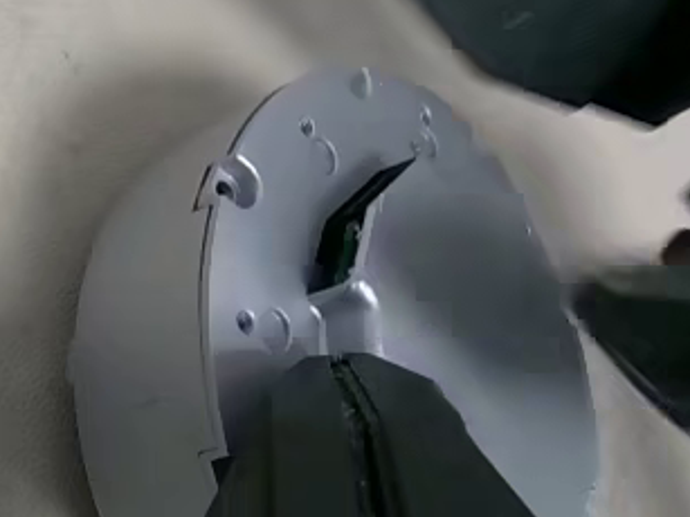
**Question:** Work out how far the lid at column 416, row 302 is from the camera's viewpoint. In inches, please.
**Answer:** 5.2 in

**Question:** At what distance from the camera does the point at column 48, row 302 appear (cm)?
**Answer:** 12.4 cm

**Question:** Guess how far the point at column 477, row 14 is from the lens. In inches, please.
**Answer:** 6.0 in

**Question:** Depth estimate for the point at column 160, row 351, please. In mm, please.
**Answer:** 101 mm

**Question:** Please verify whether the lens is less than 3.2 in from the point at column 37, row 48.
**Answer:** No

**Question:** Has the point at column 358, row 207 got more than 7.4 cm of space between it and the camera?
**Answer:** Yes

